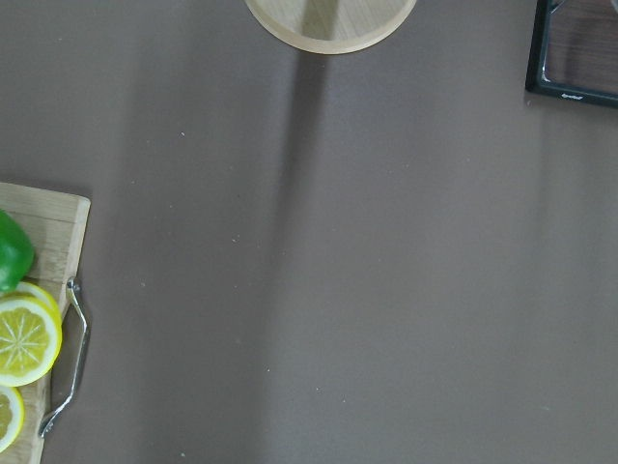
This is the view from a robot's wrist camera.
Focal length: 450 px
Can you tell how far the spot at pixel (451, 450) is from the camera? 332 mm
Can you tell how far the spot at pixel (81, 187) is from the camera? 339 mm
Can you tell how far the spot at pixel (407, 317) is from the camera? 337 mm
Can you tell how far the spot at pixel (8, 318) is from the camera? 301 mm
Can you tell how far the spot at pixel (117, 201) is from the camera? 338 mm
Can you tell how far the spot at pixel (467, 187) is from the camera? 344 mm
